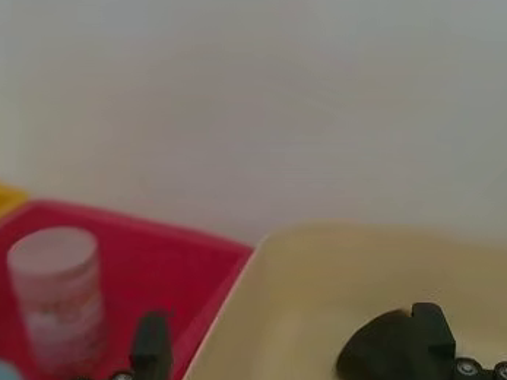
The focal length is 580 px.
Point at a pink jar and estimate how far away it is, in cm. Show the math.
Location: (54, 262)
Endpoints: (50, 229), (63, 376)
Apparent size = sqrt((63 - 50)**2 + (376 - 229)**2) = 148 px
Actual size ~ 9.0 cm
Distance from the camera = focal length * actual size / apparent size = 580 * 9.0 / 148 = 35.3 cm
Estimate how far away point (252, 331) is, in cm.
35.7
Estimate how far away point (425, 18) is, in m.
0.355
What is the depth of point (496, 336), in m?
0.385
